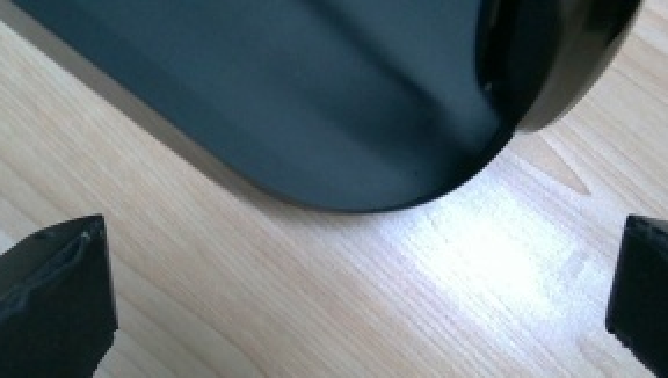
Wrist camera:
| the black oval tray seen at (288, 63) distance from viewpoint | 9 inches. |
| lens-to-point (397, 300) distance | 8 inches. |
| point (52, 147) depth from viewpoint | 8 inches. |
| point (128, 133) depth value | 8 inches. |
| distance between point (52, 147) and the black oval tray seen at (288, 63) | 4 inches. |
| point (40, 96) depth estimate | 8 inches. |
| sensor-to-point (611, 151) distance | 9 inches. |
